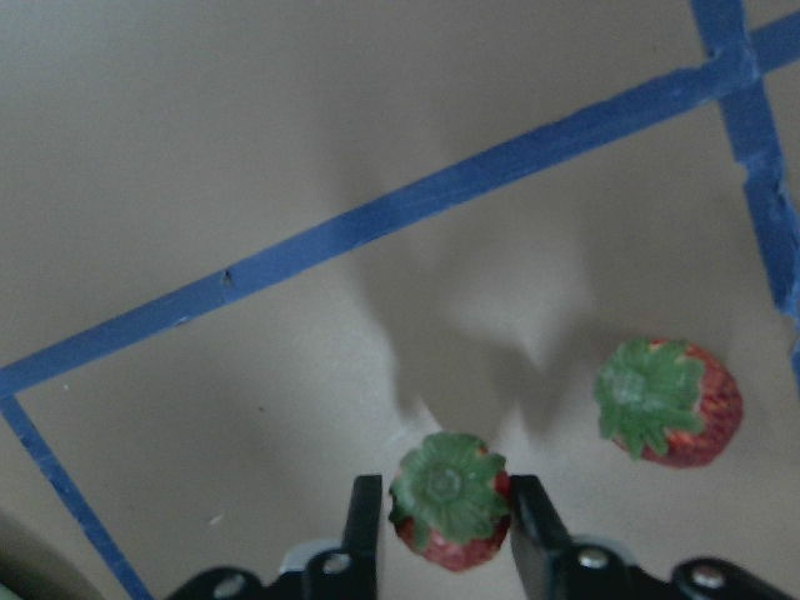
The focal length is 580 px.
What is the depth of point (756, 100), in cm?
13.0
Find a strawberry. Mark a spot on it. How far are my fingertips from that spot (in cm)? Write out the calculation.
Where the fingertips would meet: pixel (445, 511), depth ≈ 16.0 cm
Strawberry: pixel (668, 399), depth ≈ 12.9 cm
Forward = object depth − fingertip depth = 12.9 − 16.0 = -3.1 cm
Right of the fingertips ≈ 4.7 cm
Down from the fingertips ≈ -3.6 cm
Total distance = √(forward² + right² + down²) = √((-3.1)² + 4.7² + (-3.6)²) = 6.7 cm
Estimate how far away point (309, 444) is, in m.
0.182
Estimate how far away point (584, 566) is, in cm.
11.0
